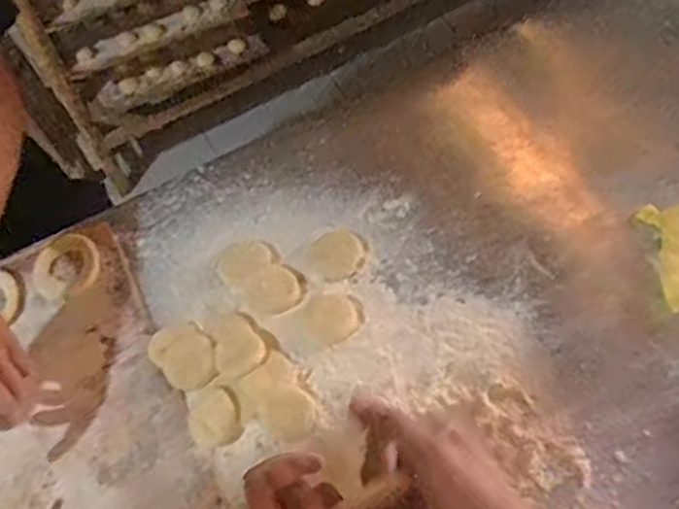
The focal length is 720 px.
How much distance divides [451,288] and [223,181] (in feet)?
0.915

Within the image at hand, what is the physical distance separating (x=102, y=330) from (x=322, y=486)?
0.346 meters

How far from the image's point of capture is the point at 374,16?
5.788ft

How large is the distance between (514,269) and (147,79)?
47.52 inches

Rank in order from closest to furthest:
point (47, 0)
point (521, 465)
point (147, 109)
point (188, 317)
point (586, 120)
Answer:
point (521, 465)
point (188, 317)
point (586, 120)
point (47, 0)
point (147, 109)

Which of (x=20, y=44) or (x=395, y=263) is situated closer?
(x=395, y=263)

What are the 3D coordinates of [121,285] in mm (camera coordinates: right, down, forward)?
(-224, 32, 745)

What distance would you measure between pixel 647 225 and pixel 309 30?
125.4 cm

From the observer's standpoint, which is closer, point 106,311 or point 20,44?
point 106,311

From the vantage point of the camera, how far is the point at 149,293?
2.445 ft

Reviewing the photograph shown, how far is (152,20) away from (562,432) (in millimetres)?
1308

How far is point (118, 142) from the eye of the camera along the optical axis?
1.768 metres

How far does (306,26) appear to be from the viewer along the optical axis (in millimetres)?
1781

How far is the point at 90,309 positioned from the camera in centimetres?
72.8

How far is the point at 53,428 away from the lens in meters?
0.668

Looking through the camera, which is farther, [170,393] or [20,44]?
[20,44]

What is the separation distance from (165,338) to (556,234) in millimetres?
404

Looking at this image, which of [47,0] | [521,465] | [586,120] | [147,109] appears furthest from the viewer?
[147,109]

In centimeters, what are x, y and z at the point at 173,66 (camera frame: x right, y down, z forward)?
(-38.6, -43.6, 167.7)

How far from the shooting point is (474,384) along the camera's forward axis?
658mm

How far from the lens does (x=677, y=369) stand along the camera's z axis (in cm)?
66.6

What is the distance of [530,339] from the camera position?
0.686 metres

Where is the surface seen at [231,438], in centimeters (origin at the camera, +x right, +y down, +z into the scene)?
(-9.7, 16.6, 65.1)
